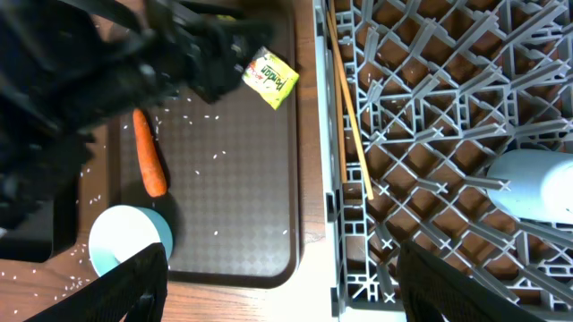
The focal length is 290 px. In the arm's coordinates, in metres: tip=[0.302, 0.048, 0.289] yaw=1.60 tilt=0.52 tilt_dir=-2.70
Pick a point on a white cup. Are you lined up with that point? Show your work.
White cup: at (130, 227)
Spot straight below the gripper: (328, 202)
Error right in the picture: about -0.296 m
Error up in the picture: about -0.053 m
Picture right, in the arm's axes = (cos(yaw), sin(yaw)) = (cos(1.60), sin(1.60)) = (-0.029, 1.000)
Picture up, in the arm's axes = (-sin(yaw), cos(yaw)) = (-1.000, -0.029)
Move = error right * picture right + error up * picture up = -0.296 * (-0.029, 1.000) + (-0.053) * (-1.000, -0.029) = (0.062, -0.294) m
Target = tip + move = (0.302, 0.048) + (0.062, -0.294) = (0.364, -0.246) m
Length of the move = sqrt(0.062^2 + (-0.294)^2) = 0.300 m
Lined up (within 0.02 m)? 0.300 >= 0.02, so no
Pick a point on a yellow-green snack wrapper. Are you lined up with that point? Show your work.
Yellow-green snack wrapper: at (269, 76)
Spot straight below the gripper: (328, 202)
Error right in the picture: about -0.081 m
Error up in the picture: about 0.156 m
Picture right, in the arm's axes = (cos(yaw), sin(yaw)) = (cos(1.60), sin(1.60)) = (-0.029, 1.000)
Picture up, in the arm's axes = (-sin(yaw), cos(yaw)) = (-1.000, -0.029)
Move = error right * picture right + error up * picture up = -0.081 * (-0.029, 1.000) + 0.156 * (-1.000, -0.029) = (-0.154, -0.086) m
Target = tip + move = (0.302, 0.048) + (-0.154, -0.086) = (0.148, -0.038) m
Length of the move = sqrt((-0.154)^2 + (-0.086)^2) = 0.176 m
Lined up (within 0.02 m)? 0.176 >= 0.02, so no
